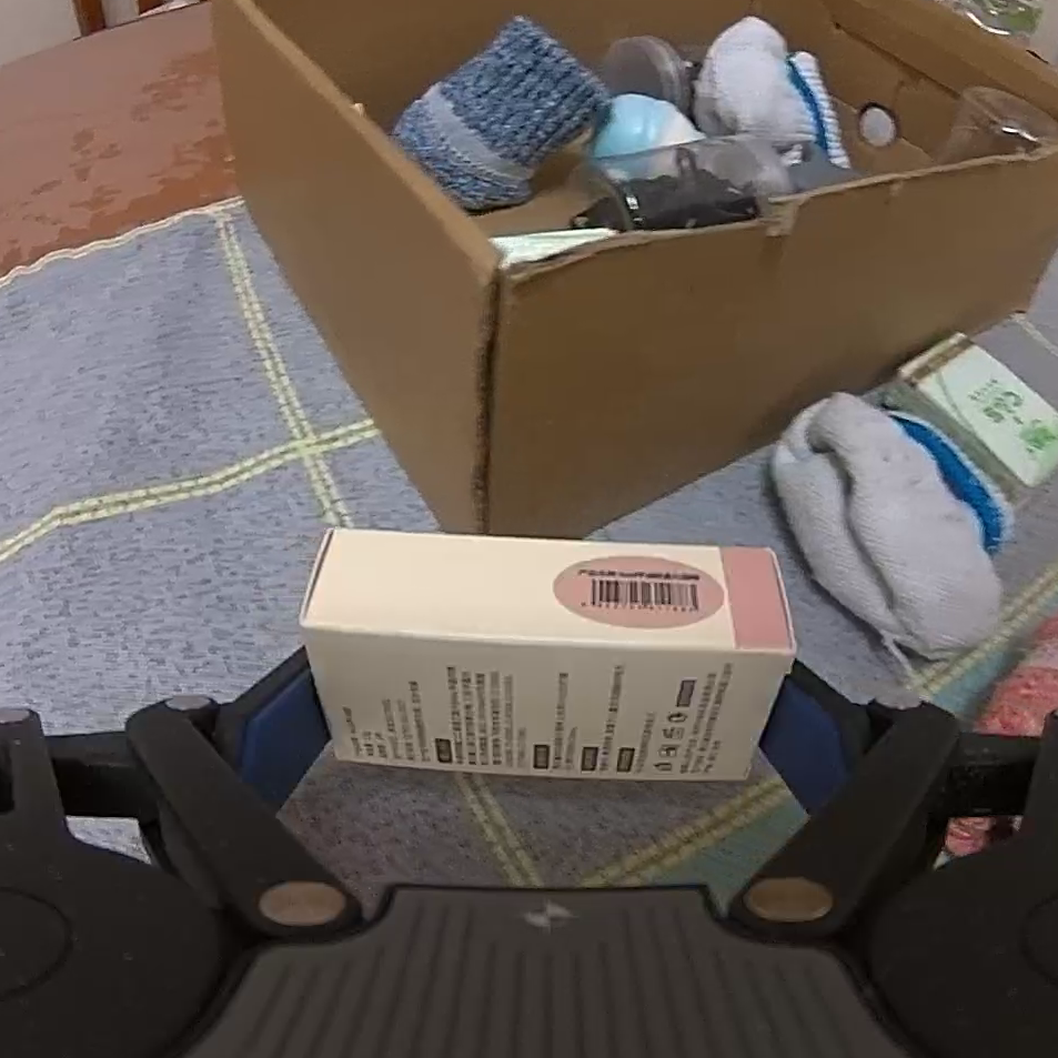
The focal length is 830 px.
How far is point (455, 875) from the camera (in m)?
0.174
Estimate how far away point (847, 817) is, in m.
0.072
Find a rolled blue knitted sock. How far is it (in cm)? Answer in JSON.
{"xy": [500, 112], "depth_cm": 30.0}
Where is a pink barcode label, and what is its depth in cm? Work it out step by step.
Location: (641, 594)
Endpoints: (553, 591), (724, 591)
Apparent size = 724 − 553 = 171 px
Real size ≈ 2.7 cm
Distance = focal length × real size / apparent size = 830 × 2.7 / 171 = 13.1 cm
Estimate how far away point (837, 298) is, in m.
0.207
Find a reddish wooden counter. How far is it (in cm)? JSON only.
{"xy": [0, 162], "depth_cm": 36.3}
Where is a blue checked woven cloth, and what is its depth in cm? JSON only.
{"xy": [0, 495], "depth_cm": 22.4}
